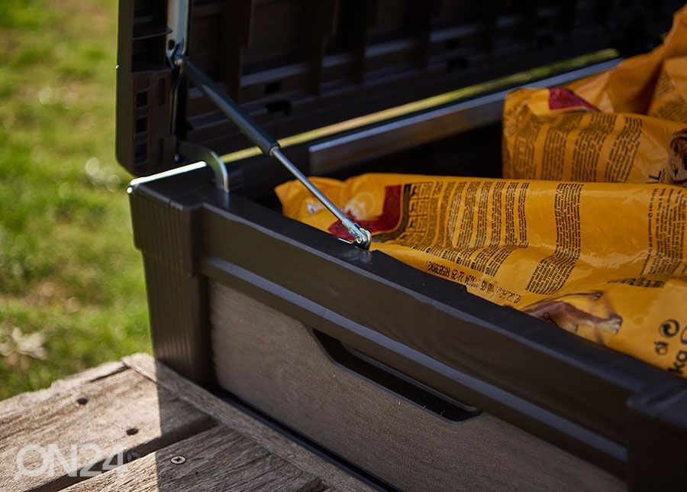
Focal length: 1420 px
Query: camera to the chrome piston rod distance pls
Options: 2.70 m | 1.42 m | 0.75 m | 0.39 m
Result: 1.42 m
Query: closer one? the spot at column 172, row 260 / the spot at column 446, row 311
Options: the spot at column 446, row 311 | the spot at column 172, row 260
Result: the spot at column 446, row 311
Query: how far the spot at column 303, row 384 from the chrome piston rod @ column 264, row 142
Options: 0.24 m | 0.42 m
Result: 0.24 m
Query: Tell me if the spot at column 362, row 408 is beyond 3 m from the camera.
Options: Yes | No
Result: No
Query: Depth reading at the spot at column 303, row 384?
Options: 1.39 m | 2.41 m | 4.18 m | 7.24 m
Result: 1.39 m
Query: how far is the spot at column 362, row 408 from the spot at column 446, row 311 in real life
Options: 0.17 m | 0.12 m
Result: 0.17 m
